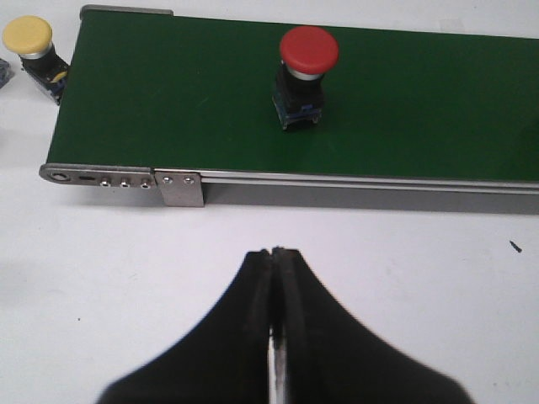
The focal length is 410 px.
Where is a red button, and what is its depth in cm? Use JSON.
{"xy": [309, 50], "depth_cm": 27.1}
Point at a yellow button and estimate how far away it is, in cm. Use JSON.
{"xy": [27, 35], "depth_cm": 33.4}
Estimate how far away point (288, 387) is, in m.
0.073
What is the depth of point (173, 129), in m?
0.319
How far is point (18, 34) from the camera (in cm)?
33.4
